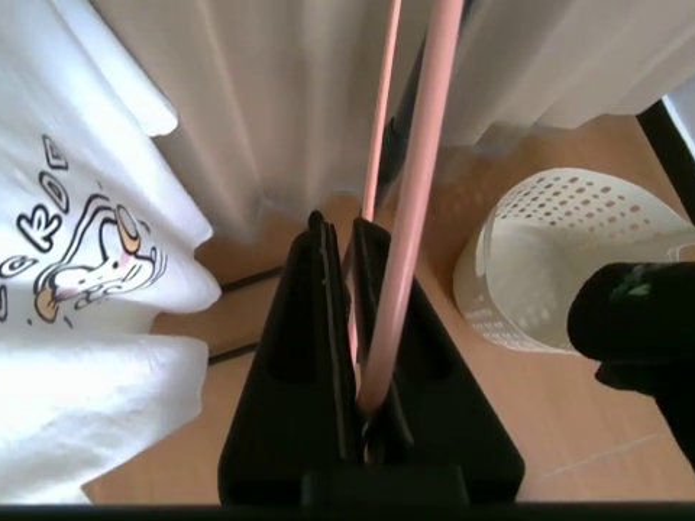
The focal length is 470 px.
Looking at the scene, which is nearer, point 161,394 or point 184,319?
point 161,394

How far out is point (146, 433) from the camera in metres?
0.561

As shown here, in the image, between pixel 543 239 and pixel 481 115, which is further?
pixel 543 239

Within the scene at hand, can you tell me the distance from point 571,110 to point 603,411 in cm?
74.5

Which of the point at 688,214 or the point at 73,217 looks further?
the point at 688,214

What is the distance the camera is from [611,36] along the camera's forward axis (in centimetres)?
87.8

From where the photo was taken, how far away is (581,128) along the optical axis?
54.28 inches

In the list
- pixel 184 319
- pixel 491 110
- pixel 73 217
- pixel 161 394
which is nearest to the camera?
pixel 73 217

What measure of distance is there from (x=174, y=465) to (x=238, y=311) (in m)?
0.390

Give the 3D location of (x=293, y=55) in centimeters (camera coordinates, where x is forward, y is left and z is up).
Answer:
(58.7, 6.9, 25.6)

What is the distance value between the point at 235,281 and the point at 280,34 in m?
0.732

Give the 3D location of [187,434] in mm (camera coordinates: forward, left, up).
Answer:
(1102, 383, -417)

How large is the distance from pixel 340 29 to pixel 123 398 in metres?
0.517

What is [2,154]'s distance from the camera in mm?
297

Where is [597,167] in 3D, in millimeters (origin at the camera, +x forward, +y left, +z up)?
(1354, -679, 256)

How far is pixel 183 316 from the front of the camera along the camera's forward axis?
115.4cm

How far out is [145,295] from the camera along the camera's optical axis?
0.596m

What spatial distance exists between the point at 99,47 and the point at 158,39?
0.070 meters

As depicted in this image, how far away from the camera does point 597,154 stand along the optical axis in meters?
1.364

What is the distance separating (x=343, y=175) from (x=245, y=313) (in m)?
0.420

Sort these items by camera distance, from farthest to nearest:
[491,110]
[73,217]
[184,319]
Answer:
[184,319]
[491,110]
[73,217]

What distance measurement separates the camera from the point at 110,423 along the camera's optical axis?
18.04 inches

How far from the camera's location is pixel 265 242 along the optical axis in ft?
4.019
